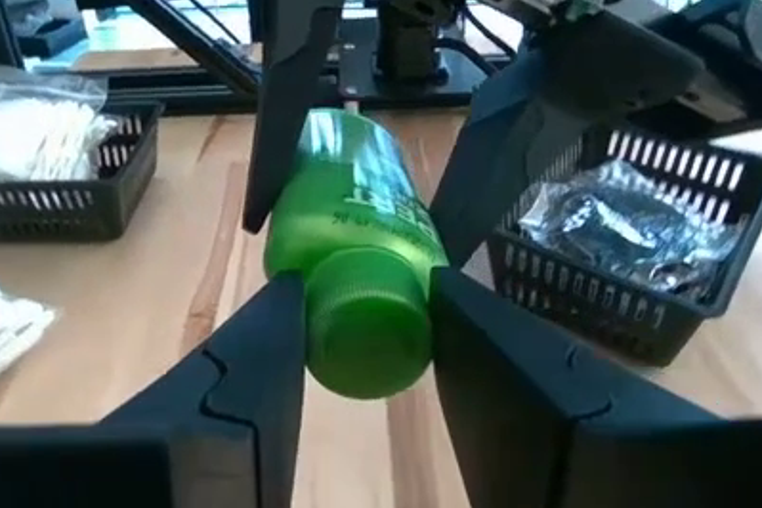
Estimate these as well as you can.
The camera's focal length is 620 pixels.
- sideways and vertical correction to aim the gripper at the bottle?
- 0.004 m to the left / 0.008 m up
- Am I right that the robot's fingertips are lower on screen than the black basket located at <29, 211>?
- yes
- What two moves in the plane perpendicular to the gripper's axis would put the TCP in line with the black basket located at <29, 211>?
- 0.188 m to the left / 0.093 m down
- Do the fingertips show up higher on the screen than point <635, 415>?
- yes
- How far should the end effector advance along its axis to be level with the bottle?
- around 0.008 m
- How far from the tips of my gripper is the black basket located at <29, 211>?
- around 0.328 m
